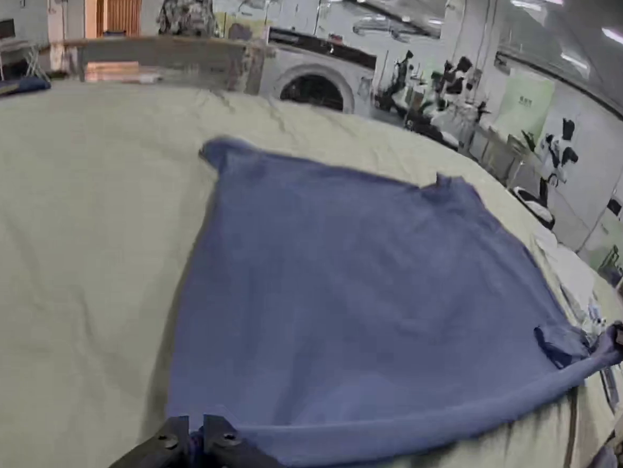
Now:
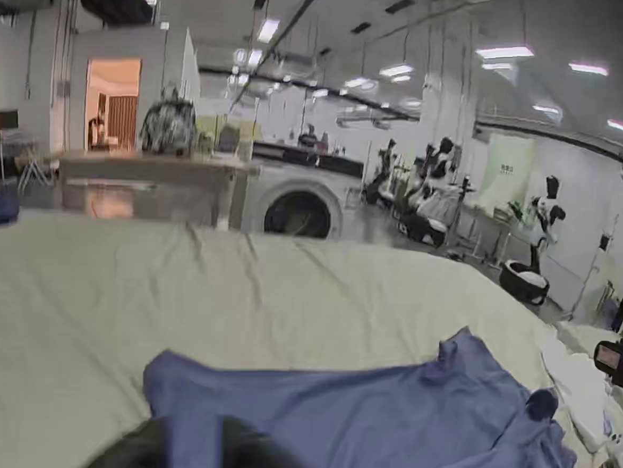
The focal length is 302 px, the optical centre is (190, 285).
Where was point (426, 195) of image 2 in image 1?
[440, 108]
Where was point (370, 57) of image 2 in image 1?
out of view
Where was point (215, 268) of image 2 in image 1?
[244, 112]
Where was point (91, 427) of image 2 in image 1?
[166, 179]
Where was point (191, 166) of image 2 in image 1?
[210, 44]
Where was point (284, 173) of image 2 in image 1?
[299, 57]
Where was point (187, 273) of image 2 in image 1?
[220, 112]
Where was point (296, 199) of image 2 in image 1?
[310, 83]
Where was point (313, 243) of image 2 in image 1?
[328, 111]
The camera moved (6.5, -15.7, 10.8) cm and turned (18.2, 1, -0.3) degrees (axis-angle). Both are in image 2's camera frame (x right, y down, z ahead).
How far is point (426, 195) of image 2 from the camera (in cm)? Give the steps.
Match in image 1: (440, 108)
Lens distortion: too large to triangulate
Depth by eye ~ 339.0 cm
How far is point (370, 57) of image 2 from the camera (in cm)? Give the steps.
Match in image 1: out of view, so can't triangulate
Depth by eye ~ 546.8 cm
